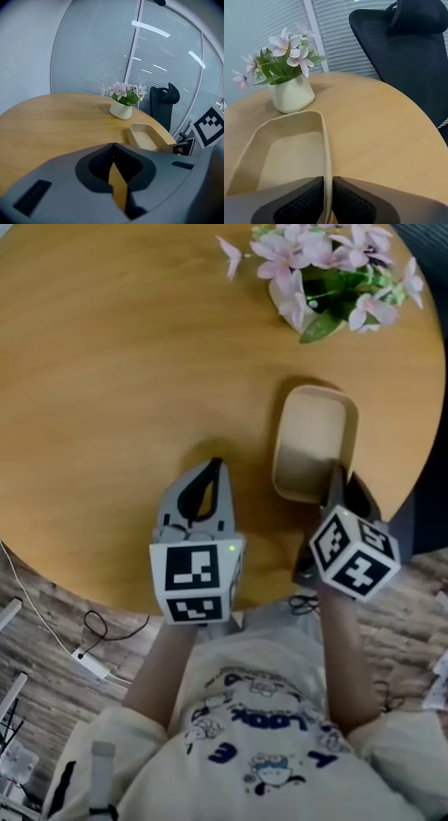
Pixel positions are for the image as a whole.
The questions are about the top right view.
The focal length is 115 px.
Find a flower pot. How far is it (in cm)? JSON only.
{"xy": [290, 95], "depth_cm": 25.0}
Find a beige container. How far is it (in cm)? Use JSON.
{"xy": [277, 150], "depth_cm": 16.3}
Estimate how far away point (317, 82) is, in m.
0.42
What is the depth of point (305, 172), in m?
0.14
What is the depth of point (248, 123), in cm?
29.8
